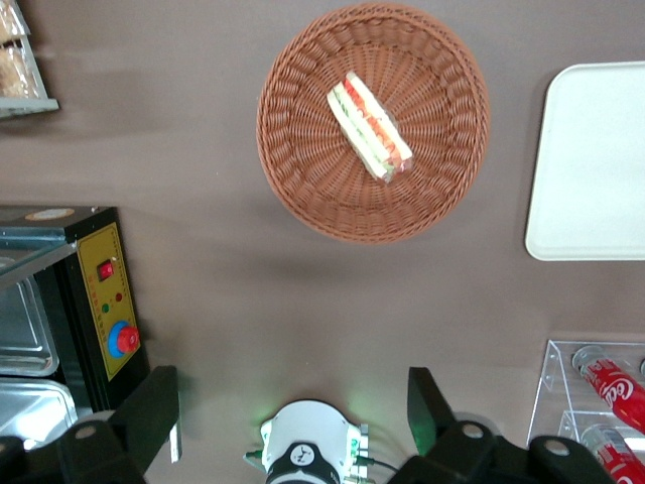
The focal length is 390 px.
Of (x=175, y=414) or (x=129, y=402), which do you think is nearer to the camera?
(x=129, y=402)

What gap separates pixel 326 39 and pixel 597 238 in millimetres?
472

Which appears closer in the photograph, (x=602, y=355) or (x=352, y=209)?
(x=352, y=209)

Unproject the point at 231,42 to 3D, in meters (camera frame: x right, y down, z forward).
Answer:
(-0.126, -0.274, 0.520)

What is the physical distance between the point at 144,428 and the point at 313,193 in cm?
46.3

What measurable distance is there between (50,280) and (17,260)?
70 mm

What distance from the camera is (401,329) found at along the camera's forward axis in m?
0.650

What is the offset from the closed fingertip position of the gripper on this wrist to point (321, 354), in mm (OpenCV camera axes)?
(6, 134, 517)

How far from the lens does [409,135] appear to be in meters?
0.526

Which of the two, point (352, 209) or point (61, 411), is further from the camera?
point (61, 411)

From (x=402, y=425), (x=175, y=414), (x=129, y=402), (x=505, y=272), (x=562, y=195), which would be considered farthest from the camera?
(x=402, y=425)

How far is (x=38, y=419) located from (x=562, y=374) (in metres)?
0.866

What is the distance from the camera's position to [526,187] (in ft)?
1.812

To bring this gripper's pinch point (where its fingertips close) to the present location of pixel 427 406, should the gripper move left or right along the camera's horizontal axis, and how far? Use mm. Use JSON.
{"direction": "right", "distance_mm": 43}

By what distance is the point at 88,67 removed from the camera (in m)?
0.547

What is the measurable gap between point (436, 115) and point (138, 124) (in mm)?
424

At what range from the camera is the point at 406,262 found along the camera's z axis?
608mm

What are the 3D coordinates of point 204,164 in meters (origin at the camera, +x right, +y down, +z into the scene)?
(-0.181, -0.123, 0.582)

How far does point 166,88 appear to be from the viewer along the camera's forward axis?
54.8cm

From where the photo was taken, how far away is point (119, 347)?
609 millimetres

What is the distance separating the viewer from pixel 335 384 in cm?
70.0

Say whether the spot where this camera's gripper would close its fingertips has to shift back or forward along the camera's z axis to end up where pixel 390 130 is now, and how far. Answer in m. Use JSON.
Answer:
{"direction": "forward", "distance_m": 0.275}

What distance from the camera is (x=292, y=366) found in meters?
0.695

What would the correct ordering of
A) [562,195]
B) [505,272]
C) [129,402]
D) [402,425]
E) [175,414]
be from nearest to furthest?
[129,402] → [175,414] → [562,195] → [505,272] → [402,425]

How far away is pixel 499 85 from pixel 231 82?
0.359 m

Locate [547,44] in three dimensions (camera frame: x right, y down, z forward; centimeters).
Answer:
(28.0, -25.5, 48.9)

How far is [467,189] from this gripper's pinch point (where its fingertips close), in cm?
41.4
